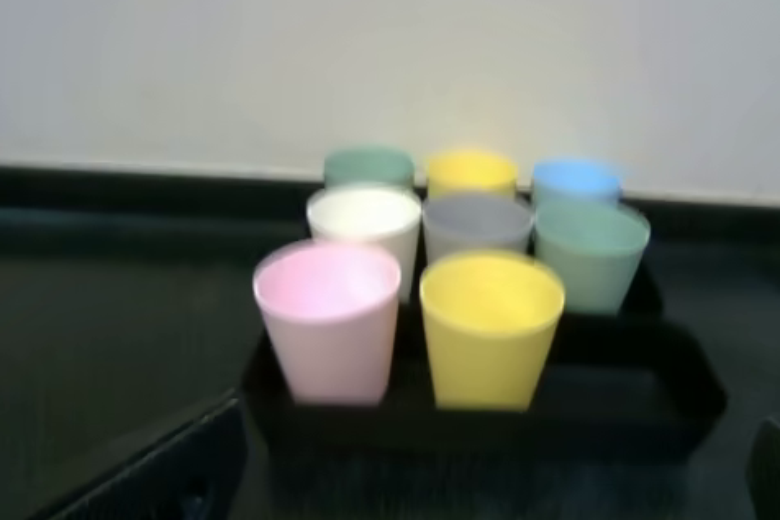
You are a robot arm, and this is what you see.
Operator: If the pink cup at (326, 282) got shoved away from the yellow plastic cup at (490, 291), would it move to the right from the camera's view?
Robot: no
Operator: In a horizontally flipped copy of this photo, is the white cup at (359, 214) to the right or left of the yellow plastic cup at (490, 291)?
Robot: right
